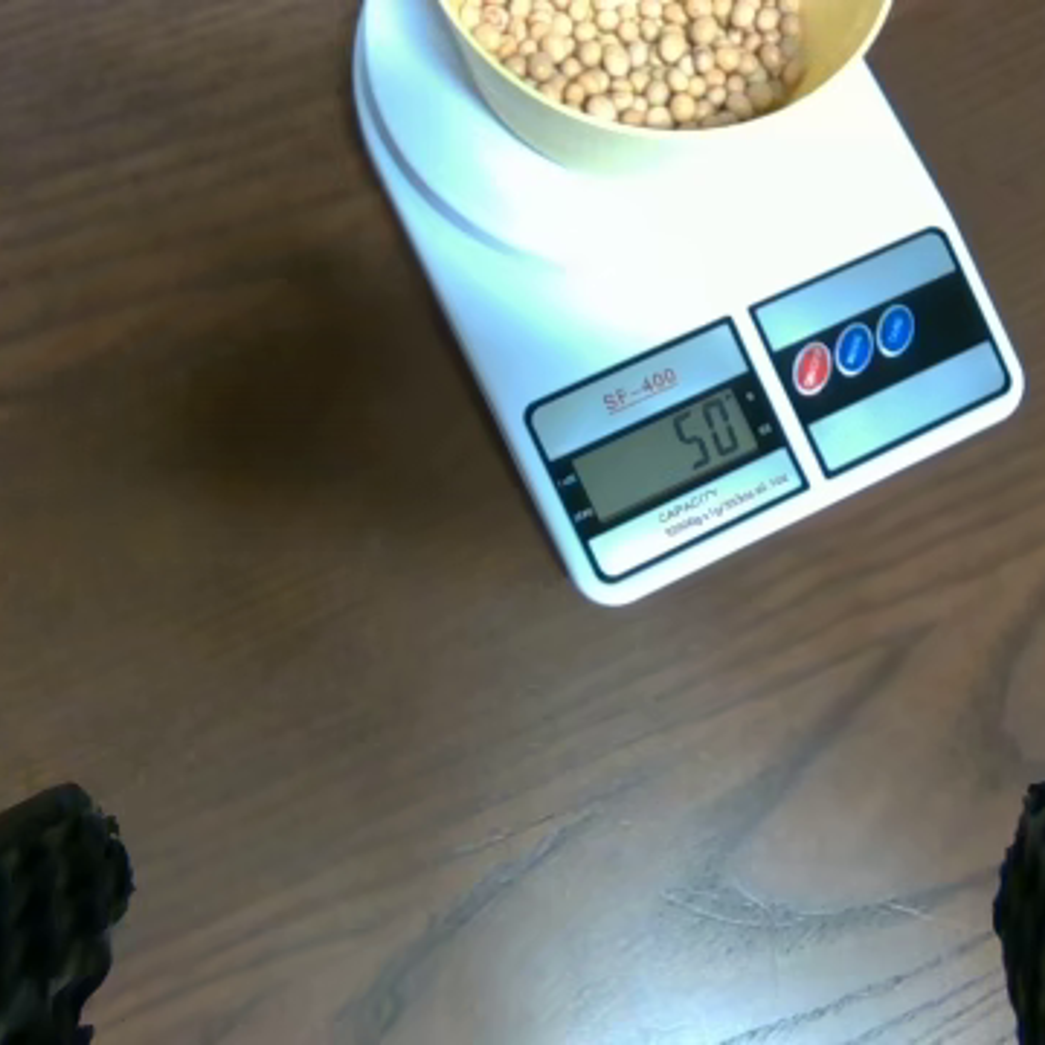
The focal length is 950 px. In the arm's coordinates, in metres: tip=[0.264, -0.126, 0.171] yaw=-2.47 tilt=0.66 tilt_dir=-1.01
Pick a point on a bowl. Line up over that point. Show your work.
Bowl: at (587, 143)
Going straight down, the gripper lands at: (517, 766)
Offset right in the picture: about 0.011 m
Offset up in the picture: about 0.149 m
Picture right, in the arm's axes = (cos(yaw), sin(yaw)) = (cos(-2.47), sin(-2.47)) = (-0.783, -0.622)
Picture up, in the arm's axes = (-sin(yaw), cos(yaw)) = (0.622, -0.783)
Move = offset right * picture right + offset up * picture up = 0.011 * (-0.783, -0.622) + 0.149 * (0.622, -0.783) = (0.084, -0.124) m
Goal = tip + move = (0.264, -0.126) + (0.084, -0.124) = (0.348, -0.250) m
Length of the move = sqrt(0.084^2 + (-0.124)^2) = 0.150 m
Lined up before the move (within 0.02 m)? 0.150 >= 0.02, so no
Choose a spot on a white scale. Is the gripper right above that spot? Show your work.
White scale: at (724, 317)
Going straight down, the gripper lands at: (517, 766)
Offset right in the picture: about 0.057 m
Offset up in the picture: about 0.127 m
Picture right, in the arm's axes = (cos(yaw), sin(yaw)) = (cos(-2.47), sin(-2.47)) = (-0.783, -0.622)
Picture up, in the arm's axes = (-sin(yaw), cos(yaw)) = (0.622, -0.783)
Move = offset right * picture right + offset up * picture up = 0.057 * (-0.783, -0.622) + 0.127 * (0.622, -0.783) = (0.034, -0.135) m
Goal = tip + move = (0.264, -0.126) + (0.034, -0.135) = (0.298, -0.261) m
Length of the move = sqrt(0.034^2 + (-0.135)^2) = 0.139 m
Lined up (within 0.02 m)? 0.139 >= 0.02, so no
